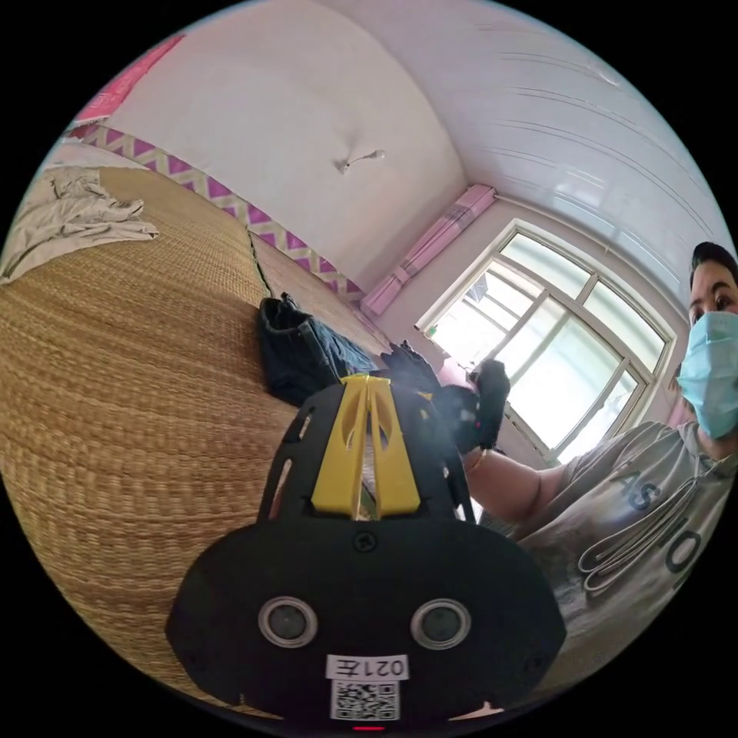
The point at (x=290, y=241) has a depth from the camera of 1828 mm.
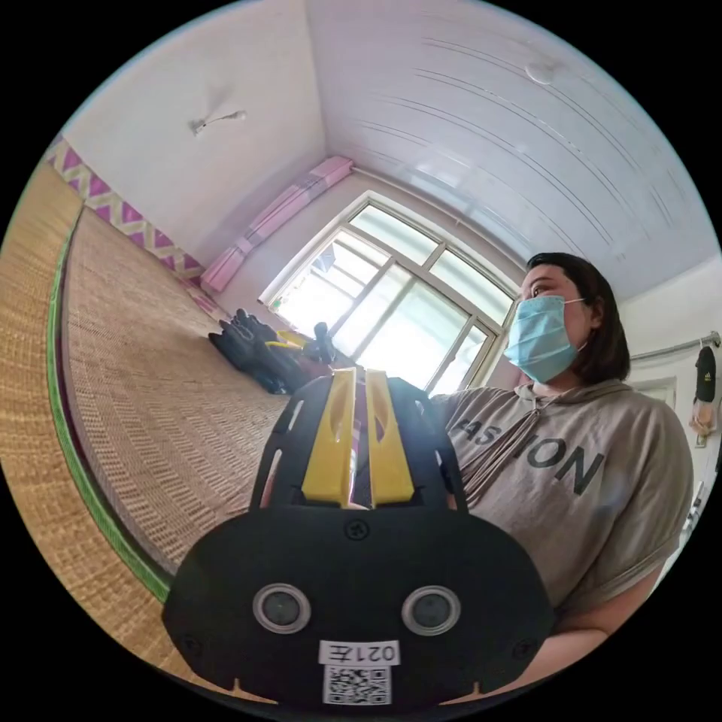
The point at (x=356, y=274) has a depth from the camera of 2304 mm.
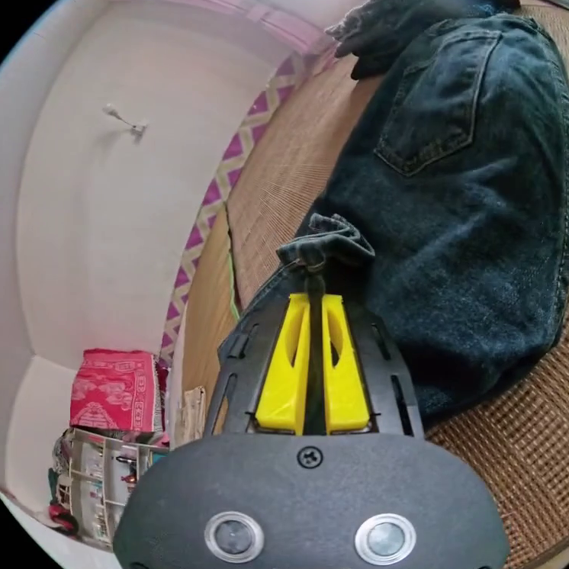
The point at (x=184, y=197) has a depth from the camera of 1844 mm.
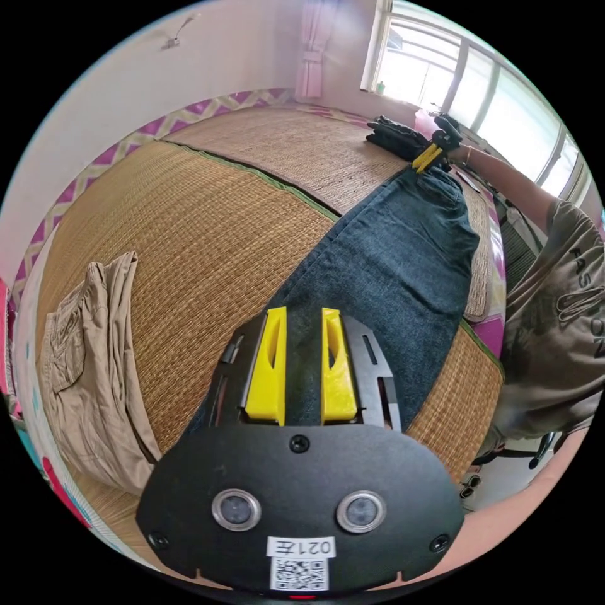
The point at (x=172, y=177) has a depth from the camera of 392 mm.
